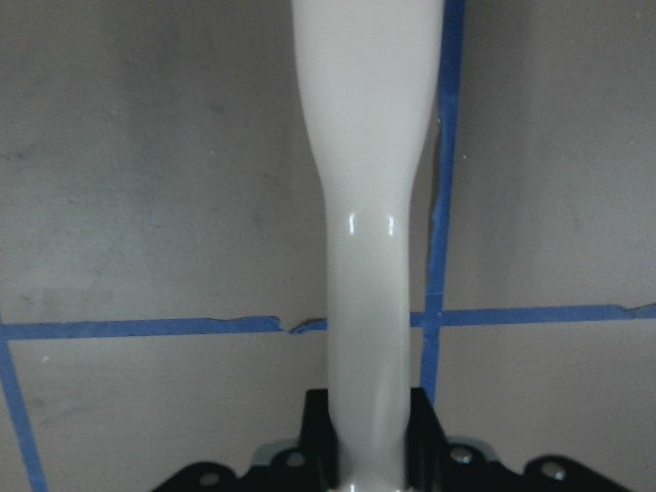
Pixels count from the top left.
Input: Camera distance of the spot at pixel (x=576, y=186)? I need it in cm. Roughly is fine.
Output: 24 cm
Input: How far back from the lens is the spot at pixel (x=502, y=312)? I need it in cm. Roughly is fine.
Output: 26 cm
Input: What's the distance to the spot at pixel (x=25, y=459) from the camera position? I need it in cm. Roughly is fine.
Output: 29 cm
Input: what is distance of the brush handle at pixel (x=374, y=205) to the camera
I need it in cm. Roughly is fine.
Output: 13 cm
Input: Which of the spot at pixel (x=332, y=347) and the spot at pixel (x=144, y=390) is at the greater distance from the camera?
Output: The spot at pixel (x=144, y=390)
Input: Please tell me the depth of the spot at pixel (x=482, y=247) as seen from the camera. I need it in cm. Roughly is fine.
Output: 25 cm
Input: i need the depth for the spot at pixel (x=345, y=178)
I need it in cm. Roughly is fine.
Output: 13 cm
